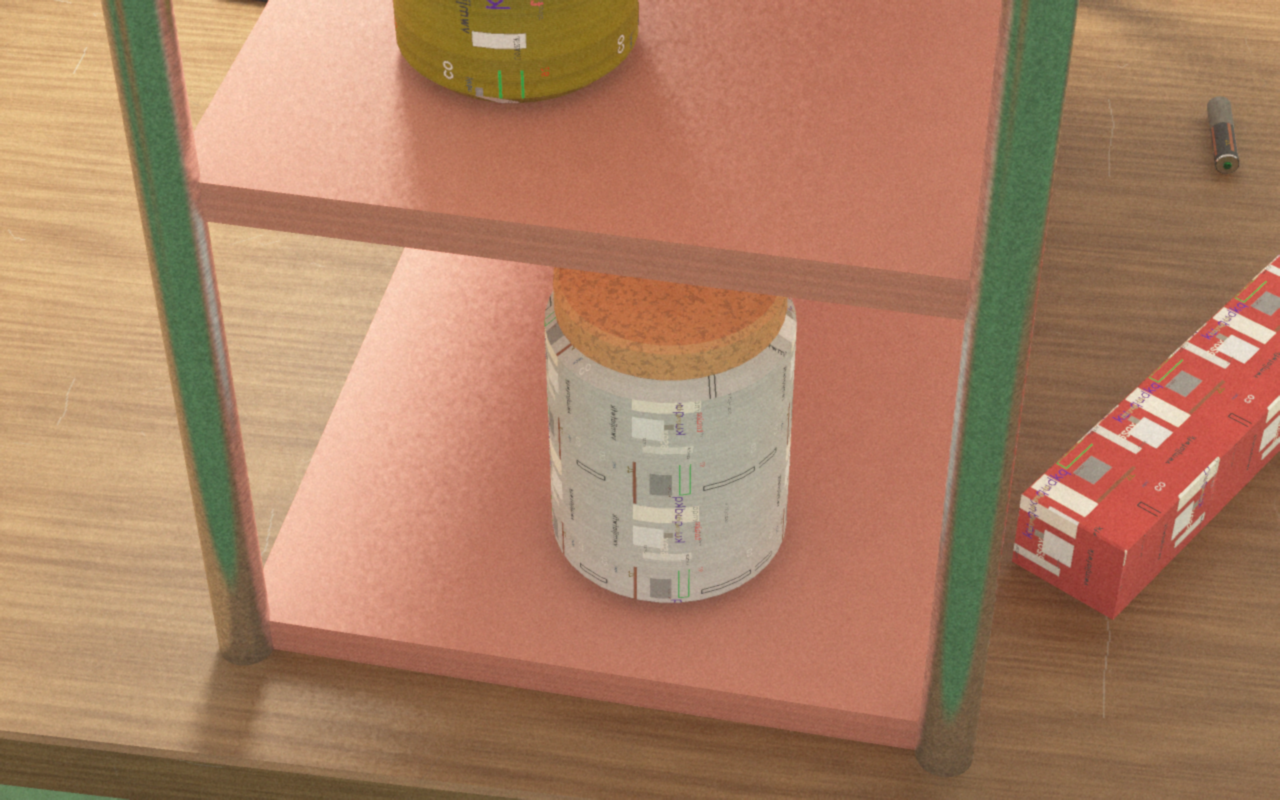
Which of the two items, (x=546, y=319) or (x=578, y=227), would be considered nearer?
(x=578, y=227)

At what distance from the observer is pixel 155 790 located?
2.749ft

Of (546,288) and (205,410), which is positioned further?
(546,288)

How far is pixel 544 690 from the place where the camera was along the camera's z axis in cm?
84.2

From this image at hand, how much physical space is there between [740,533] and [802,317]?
15.8cm

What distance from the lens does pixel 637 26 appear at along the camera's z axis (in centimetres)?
75.8

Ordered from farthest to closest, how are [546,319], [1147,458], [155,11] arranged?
[1147,458] > [546,319] > [155,11]

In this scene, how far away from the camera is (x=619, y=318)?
781mm

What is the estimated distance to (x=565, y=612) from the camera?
0.850 m

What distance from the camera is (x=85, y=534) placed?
2.951ft

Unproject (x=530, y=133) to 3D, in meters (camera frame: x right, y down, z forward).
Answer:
(-0.033, -0.081, 0.734)

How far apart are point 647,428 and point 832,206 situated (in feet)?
0.388

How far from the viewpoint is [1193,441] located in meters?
0.881

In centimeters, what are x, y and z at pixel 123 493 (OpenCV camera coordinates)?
(-19.5, 3.5, 91.5)

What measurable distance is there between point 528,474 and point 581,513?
0.233 feet

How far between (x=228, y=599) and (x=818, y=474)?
0.730 feet

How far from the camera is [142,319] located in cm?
98.9
